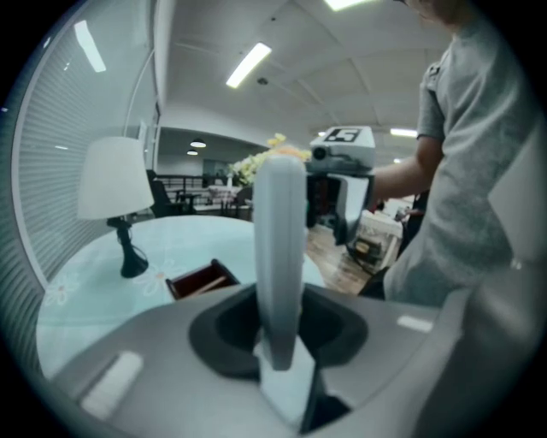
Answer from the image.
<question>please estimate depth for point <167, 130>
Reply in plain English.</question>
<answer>Roughly 2.52 m from the viewpoint.</answer>
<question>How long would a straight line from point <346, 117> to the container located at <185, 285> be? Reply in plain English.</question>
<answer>My estimate is 5.08 m.</answer>
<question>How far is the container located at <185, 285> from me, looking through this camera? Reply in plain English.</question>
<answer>About 0.18 m.</answer>
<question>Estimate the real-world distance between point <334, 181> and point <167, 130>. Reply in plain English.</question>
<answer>Around 4.55 m, point to point.</answer>
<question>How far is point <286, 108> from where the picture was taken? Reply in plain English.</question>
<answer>3.36 m from the camera.</answer>
